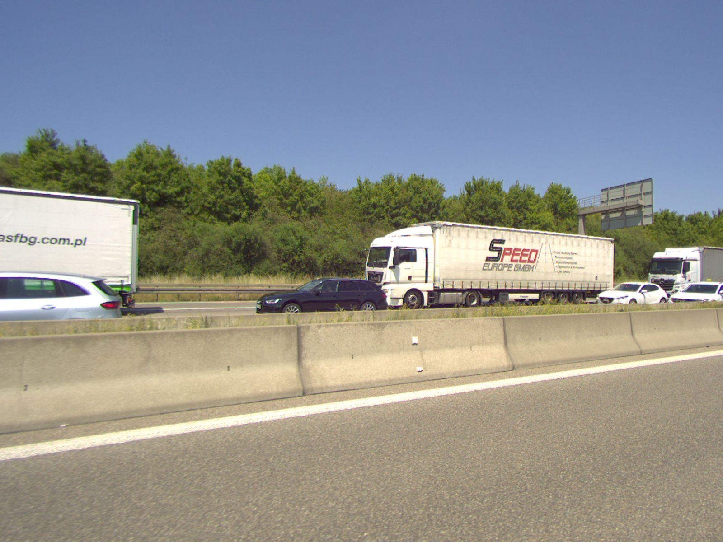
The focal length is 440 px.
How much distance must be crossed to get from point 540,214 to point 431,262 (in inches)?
1543

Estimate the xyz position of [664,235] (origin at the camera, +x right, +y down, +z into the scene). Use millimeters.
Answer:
(46991, -5218, 65930)

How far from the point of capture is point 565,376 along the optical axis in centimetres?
628

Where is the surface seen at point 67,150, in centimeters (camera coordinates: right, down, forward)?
(-2313, -918, 3703)

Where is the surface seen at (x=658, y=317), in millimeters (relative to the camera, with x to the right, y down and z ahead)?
(6486, 986, 9279)

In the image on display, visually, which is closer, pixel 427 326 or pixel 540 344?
pixel 427 326

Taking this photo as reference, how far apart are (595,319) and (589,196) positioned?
33.7 m

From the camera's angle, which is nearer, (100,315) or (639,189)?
(100,315)

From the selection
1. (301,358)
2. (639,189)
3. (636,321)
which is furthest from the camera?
(639,189)

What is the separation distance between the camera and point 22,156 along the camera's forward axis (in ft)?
119

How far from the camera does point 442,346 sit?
6.64m

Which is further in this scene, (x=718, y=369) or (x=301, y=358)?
(x=718, y=369)

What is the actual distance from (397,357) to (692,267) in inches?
1371

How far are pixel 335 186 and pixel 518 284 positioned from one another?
32159mm

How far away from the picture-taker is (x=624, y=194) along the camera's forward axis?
34735mm

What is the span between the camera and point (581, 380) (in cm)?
615

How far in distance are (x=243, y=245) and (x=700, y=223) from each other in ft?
263

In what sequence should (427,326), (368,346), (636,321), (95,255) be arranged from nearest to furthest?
1. (368,346)
2. (427,326)
3. (636,321)
4. (95,255)

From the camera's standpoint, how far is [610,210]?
3657 cm

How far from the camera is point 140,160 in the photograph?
123 feet

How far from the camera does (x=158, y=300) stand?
9.46m

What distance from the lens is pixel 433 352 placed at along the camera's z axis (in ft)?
21.4

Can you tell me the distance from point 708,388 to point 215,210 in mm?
39238
